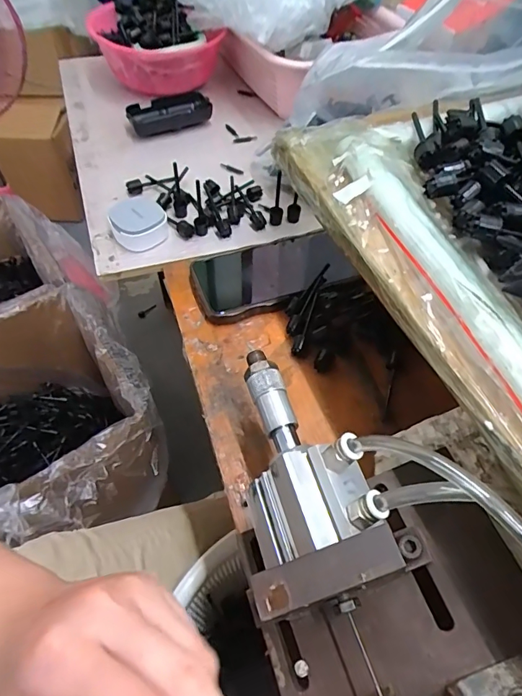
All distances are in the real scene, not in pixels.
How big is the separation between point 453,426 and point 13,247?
103.1 centimetres

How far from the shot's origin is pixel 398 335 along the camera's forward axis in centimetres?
38.2

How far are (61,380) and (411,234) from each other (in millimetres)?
808

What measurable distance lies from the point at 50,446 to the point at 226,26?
2.443 ft

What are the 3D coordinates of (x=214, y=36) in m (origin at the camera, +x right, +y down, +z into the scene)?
(-0.063, -0.417, 0.595)

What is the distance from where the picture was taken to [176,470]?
4.725 feet

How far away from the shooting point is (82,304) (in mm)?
753

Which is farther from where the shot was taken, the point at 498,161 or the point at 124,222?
the point at 124,222

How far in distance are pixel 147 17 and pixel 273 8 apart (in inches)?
7.25

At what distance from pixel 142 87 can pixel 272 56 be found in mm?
185

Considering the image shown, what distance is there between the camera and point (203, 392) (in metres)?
0.371

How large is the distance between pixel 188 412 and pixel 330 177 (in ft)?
3.991

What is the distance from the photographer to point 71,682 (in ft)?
0.485

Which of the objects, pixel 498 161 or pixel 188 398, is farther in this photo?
pixel 188 398

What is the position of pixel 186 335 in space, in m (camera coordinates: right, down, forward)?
(-0.068, -0.012, 0.402)

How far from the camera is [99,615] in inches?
6.58

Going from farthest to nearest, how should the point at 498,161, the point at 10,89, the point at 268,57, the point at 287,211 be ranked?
the point at 10,89
the point at 268,57
the point at 287,211
the point at 498,161

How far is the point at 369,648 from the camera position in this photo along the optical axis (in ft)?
0.796

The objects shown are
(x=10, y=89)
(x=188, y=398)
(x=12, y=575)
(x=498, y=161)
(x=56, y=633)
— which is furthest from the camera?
(x=188, y=398)

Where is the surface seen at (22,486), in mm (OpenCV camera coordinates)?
(-315, 182, 585)

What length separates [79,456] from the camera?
0.599m

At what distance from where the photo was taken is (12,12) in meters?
0.745

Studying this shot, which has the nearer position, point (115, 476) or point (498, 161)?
point (498, 161)
